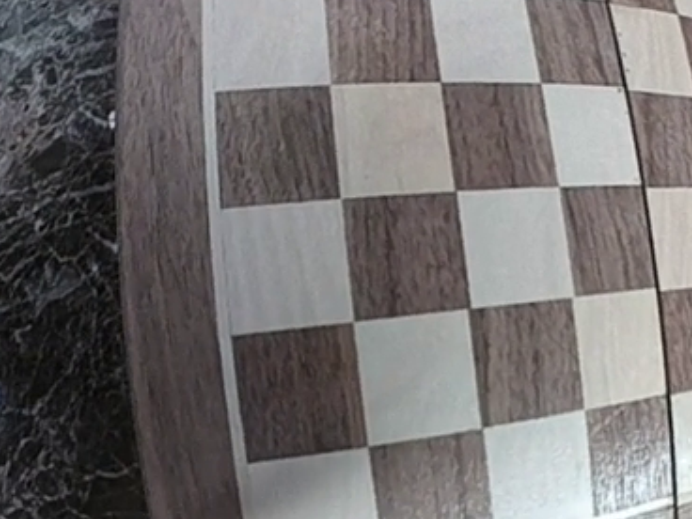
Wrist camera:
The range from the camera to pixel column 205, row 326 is 15.0 cm.
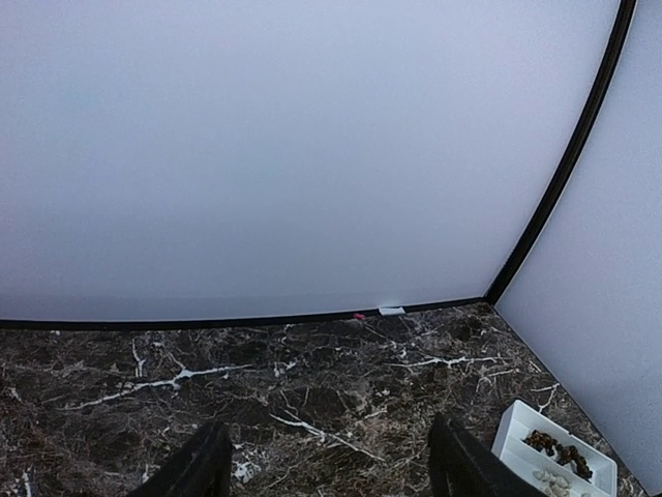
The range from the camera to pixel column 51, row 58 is 27.5 cm.
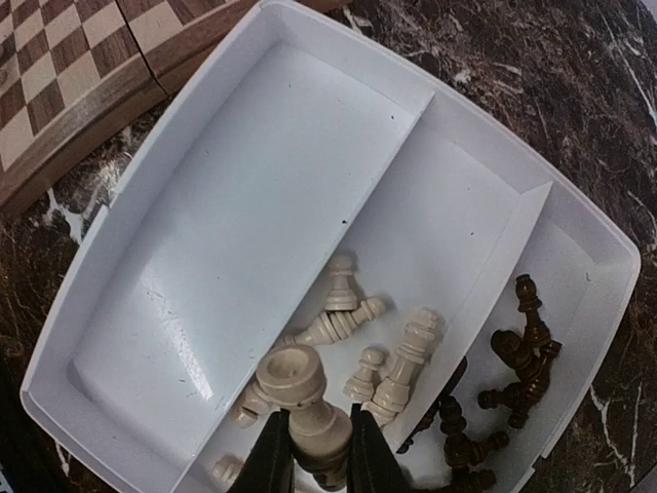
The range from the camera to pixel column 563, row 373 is 16.7 cm.
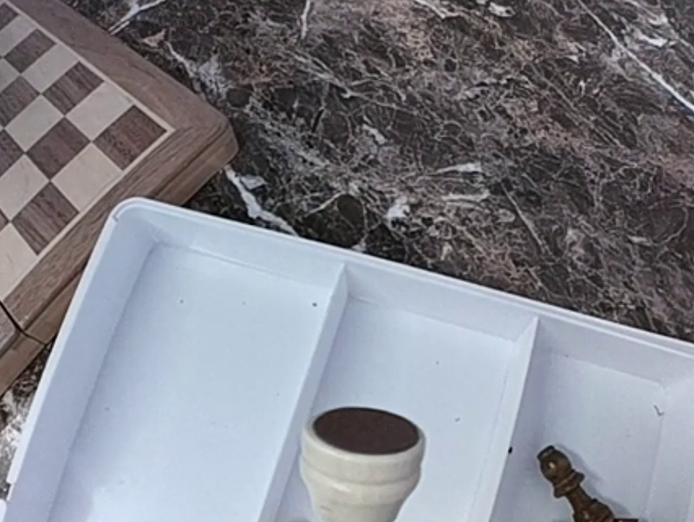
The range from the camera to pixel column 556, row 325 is 21.0 cm.
